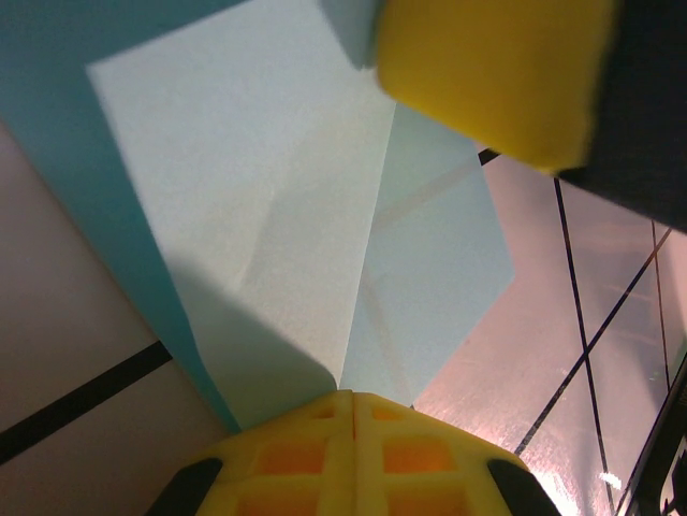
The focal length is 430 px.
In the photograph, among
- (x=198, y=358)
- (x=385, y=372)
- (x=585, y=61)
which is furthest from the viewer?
(x=385, y=372)

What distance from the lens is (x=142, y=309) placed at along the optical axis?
0.069 metres

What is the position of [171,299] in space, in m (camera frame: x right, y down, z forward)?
(-0.029, 0.007, 0.071)

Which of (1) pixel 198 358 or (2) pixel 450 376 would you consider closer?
(1) pixel 198 358

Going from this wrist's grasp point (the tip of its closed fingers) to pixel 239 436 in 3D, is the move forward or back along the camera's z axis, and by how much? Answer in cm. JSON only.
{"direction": "back", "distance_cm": 2.2}

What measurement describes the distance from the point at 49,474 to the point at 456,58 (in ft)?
0.284

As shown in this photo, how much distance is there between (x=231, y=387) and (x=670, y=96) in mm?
79

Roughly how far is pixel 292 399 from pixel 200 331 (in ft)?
0.083

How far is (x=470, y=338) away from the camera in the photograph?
12.7 centimetres

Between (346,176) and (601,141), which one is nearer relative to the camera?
(601,141)

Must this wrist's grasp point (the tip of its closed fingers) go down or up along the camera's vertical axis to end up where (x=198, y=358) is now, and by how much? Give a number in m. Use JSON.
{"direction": "up", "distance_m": 0.017}

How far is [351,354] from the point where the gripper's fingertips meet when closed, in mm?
13

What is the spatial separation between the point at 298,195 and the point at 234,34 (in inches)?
1.22

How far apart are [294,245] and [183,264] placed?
0.023 meters

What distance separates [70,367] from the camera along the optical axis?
63 mm

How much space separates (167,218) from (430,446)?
5.8 cm

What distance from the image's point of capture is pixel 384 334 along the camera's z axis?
0.104 metres

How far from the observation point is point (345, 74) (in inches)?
3.56

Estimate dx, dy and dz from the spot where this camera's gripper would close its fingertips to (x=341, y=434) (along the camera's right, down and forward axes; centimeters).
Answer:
(-0.1, -0.5, -2.2)

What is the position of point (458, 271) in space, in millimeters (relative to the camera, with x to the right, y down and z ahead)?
(34, 3, 122)

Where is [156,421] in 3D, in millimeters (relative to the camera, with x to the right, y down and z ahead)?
(-31, 27, 71)

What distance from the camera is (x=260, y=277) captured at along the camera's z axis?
0.266ft

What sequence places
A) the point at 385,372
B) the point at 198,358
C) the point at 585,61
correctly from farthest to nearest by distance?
the point at 385,372, the point at 198,358, the point at 585,61

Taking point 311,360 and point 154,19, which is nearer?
point 154,19

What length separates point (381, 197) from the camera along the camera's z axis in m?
0.101

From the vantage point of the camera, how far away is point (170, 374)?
72mm

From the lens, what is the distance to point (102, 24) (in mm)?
63
